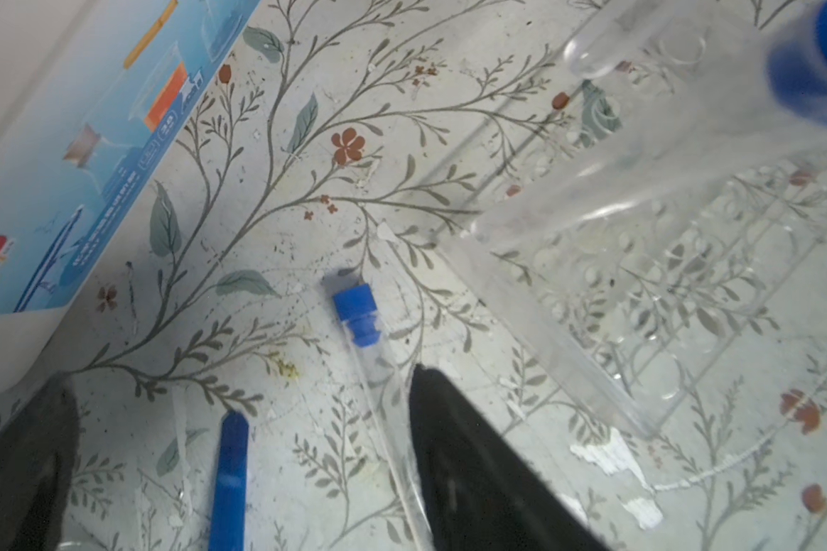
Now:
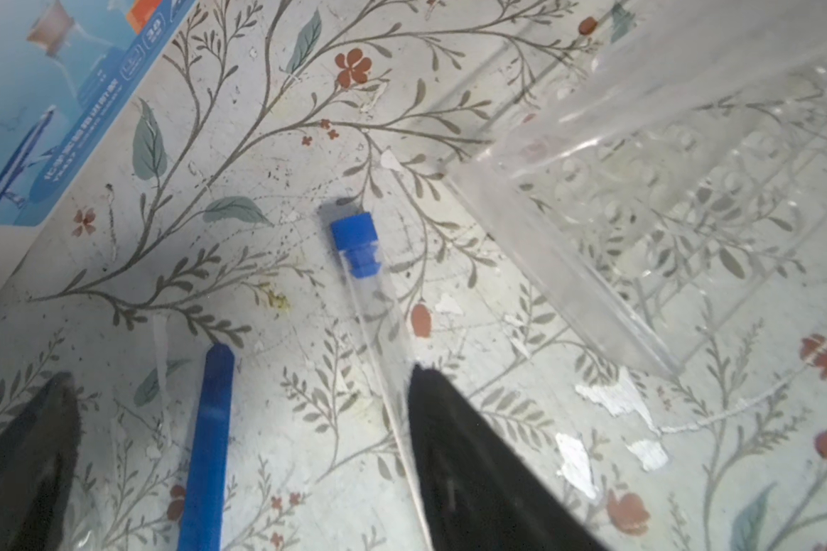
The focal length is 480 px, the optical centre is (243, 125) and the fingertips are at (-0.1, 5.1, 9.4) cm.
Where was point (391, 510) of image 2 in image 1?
out of view
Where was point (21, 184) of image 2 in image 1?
[53, 274]
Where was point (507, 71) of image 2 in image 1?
[489, 145]
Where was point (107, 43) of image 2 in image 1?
[127, 146]
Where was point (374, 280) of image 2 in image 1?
[375, 348]
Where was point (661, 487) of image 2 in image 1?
[658, 545]
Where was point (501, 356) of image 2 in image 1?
[498, 418]
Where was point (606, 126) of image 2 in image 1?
[583, 196]
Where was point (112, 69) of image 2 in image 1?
[131, 164]
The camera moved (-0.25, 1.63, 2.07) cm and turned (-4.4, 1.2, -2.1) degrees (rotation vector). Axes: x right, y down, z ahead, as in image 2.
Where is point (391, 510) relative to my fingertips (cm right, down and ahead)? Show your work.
Match in image 1: out of view, so can't triangulate
Depth: about 16.1 cm
Right of the camera: about 5.0 cm
Down from the camera: about 12.1 cm
From the fingertips = (right, down, depth) - fingertips = (5.0, 12.1, 16.1) - (-0.1, 5.1, 9.4) = (5.1, 7.0, 6.7) cm
Between the fingers? no
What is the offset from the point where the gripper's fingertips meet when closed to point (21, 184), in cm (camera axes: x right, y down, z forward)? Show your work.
Match in image 1: (53, 274)
Lens distortion: small, but non-square pixels can throw off triangulation
Depth: about 15.2 cm
Right of the camera = (x - centre x) * depth / focal length = (21 - 243) * 15.2 / 480 = -7.0 cm
Down from the camera = (y - centre y) * depth / focal length = (184 - 125) * 15.2 / 480 = 1.9 cm
From the fingertips = (right, down, depth) - fingertips = (-7.0, 1.9, 15.2) - (-0.1, 5.1, 9.4) = (-6.9, -3.2, 5.8) cm
Between the fingers? no
